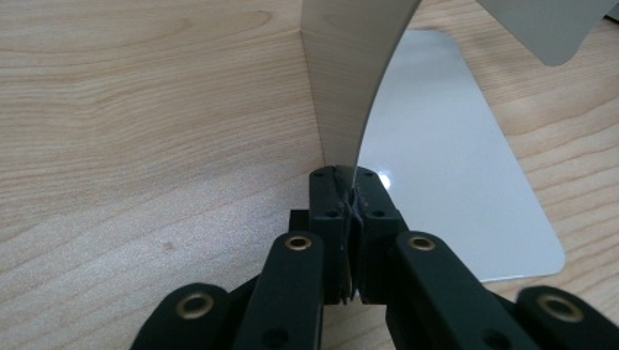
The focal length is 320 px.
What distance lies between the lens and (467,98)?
15.5cm

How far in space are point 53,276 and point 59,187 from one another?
31 mm

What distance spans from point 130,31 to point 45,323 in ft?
0.416

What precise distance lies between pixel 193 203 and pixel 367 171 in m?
0.060

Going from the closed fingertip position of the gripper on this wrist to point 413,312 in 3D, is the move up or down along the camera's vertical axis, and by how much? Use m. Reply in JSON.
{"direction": "down", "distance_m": 0.020}

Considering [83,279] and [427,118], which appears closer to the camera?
[83,279]

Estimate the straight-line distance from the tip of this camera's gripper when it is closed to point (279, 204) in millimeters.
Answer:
21

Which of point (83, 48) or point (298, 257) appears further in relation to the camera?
point (83, 48)

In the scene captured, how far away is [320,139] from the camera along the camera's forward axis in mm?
131

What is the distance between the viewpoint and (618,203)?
0.133 meters

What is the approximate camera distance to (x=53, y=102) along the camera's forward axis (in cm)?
12.3

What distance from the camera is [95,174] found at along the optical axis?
11.0 cm

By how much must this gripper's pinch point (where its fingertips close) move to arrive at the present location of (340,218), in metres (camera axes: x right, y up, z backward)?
(-0.003, -0.004, 0.036)

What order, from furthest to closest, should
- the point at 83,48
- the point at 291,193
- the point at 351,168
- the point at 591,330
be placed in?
1. the point at 83,48
2. the point at 291,193
3. the point at 351,168
4. the point at 591,330

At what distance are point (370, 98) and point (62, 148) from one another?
0.366 feet

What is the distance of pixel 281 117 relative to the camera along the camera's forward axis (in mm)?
134

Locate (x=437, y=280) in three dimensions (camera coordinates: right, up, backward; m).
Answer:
(0.024, -0.020, -0.058)

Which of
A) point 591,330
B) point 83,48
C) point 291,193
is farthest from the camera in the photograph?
point 83,48

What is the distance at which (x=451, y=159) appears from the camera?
0.134m

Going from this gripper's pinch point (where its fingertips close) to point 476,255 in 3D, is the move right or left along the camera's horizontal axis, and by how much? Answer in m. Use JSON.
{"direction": "right", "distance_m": 0.049}

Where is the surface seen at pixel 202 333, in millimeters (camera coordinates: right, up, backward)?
(-17, -25, -50)

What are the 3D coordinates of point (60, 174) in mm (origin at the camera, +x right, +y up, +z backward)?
(-86, 0, -108)

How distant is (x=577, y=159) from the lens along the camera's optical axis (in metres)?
0.143

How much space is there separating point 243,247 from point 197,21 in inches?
4.77

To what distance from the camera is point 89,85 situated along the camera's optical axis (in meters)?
0.130

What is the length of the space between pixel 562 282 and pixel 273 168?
0.367 ft

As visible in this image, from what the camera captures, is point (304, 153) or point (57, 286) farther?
point (304, 153)
